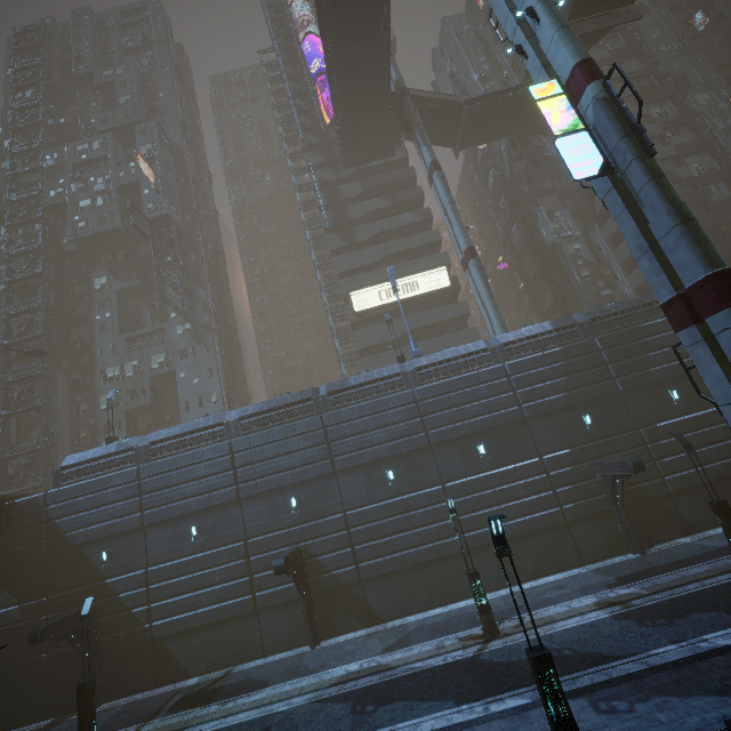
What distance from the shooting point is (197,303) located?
42344 millimetres

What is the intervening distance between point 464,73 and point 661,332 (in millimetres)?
42580

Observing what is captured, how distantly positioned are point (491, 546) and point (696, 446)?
13172 millimetres

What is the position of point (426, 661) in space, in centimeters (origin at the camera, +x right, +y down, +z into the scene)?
(245, 1190, 1467)

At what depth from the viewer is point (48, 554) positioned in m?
22.2

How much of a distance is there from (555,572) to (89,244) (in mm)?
55950

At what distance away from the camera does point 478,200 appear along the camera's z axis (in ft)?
173

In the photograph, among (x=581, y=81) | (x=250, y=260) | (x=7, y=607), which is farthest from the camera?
(x=250, y=260)

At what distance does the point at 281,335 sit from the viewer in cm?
7081

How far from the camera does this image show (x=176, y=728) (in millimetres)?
14961

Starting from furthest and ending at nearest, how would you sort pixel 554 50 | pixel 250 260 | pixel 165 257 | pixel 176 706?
pixel 250 260, pixel 165 257, pixel 176 706, pixel 554 50

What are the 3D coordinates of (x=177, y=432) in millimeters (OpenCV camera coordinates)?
(-12378, 4402, 24078)

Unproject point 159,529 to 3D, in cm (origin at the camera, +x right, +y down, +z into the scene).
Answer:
(-1243, 988, 2203)

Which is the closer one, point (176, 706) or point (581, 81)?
point (581, 81)

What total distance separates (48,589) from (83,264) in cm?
3846

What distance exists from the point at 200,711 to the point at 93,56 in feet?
258

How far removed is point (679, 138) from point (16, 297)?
80483 mm

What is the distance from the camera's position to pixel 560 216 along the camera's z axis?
38594 millimetres

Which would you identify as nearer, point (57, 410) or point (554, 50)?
point (554, 50)

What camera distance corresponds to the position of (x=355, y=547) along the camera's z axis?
68.3 feet

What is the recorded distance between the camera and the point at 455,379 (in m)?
23.1

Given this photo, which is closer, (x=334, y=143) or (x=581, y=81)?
(x=581, y=81)

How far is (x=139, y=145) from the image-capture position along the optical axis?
45938mm
